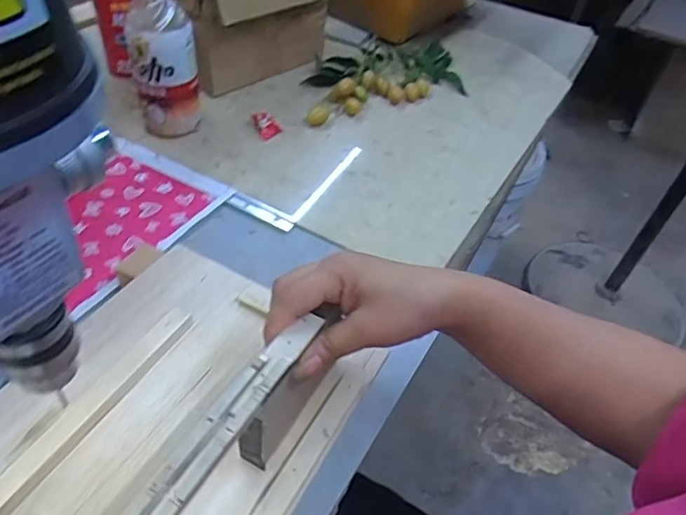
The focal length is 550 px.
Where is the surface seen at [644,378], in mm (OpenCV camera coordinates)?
(179, 72, 324)

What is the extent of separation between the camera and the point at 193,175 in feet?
1.980

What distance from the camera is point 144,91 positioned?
1.998ft

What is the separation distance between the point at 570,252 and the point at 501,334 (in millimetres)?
1369

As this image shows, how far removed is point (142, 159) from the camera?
61.8 centimetres

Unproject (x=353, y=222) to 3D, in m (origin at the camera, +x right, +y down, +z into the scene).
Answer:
(0.011, -0.036, 0.575)

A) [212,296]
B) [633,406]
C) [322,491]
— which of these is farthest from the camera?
[212,296]

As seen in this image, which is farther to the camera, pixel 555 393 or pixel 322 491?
pixel 322 491

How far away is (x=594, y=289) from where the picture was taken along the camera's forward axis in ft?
4.836

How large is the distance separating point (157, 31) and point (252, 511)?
48.1 centimetres

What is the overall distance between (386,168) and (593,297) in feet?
3.455

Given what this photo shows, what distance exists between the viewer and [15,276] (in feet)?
0.612

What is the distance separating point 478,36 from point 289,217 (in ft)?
1.689

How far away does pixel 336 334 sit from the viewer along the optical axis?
1.063 feet

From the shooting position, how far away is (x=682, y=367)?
329 mm

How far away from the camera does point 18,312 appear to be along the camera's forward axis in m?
0.195

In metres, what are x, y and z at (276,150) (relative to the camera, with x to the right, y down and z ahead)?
(-0.080, -0.128, 0.656)

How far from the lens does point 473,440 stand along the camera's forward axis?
1.144 m

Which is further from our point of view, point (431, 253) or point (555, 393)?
point (431, 253)

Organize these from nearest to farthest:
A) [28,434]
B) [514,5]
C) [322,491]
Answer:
[28,434] < [322,491] < [514,5]

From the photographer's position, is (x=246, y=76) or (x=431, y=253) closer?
(x=431, y=253)

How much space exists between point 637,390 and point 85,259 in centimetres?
45.4

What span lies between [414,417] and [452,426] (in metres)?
0.080
